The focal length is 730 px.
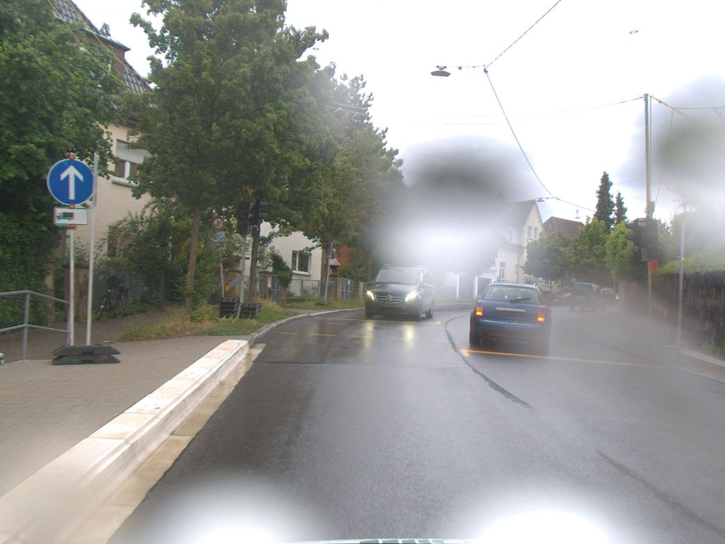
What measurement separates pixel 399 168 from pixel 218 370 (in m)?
29.5

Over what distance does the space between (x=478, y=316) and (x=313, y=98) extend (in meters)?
5.54

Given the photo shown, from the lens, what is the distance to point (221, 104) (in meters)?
15.2

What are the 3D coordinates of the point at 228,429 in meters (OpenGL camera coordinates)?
(-1.25, -1.40, -6.87)

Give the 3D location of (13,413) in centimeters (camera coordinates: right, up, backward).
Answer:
(-303, -117, -642)

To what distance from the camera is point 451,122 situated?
1871 cm

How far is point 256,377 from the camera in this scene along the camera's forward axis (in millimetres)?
10177

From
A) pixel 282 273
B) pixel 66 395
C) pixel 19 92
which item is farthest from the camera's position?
pixel 282 273

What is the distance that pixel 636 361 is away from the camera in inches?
585

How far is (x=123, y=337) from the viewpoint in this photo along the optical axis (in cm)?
1490

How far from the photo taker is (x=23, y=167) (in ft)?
48.5

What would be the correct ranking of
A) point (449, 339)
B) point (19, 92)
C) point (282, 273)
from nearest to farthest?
point (19, 92)
point (449, 339)
point (282, 273)

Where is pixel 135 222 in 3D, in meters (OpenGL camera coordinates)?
(-7.13, 1.49, -23.17)

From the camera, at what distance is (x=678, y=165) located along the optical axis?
24.9 metres

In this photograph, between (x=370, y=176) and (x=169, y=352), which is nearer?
(x=169, y=352)

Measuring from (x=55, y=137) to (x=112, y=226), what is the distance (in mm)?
11723

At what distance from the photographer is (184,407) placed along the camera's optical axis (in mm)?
7429

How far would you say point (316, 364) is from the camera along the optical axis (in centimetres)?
1151

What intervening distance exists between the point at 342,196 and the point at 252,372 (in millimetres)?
26496

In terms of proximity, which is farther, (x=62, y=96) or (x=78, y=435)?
(x=62, y=96)

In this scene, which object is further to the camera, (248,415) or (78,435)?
(248,415)

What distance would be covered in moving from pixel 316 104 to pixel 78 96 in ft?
17.1

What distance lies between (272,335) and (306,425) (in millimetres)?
9240
